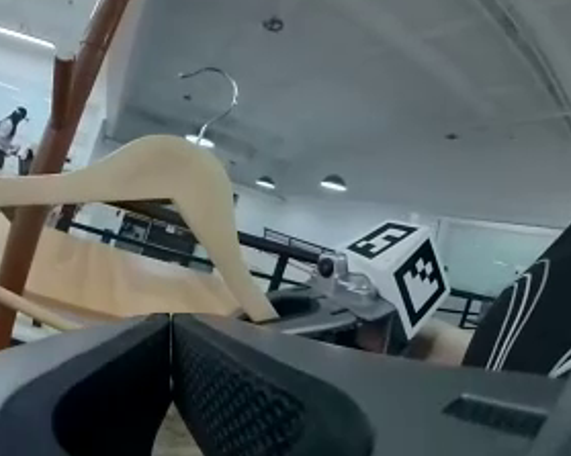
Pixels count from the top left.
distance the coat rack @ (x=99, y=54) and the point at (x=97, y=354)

0.30 meters or so.

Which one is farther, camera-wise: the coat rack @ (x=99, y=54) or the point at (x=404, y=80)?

The point at (x=404, y=80) is deeper.

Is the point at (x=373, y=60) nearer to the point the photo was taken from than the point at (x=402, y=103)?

yep

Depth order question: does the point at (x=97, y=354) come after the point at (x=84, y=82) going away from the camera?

nope

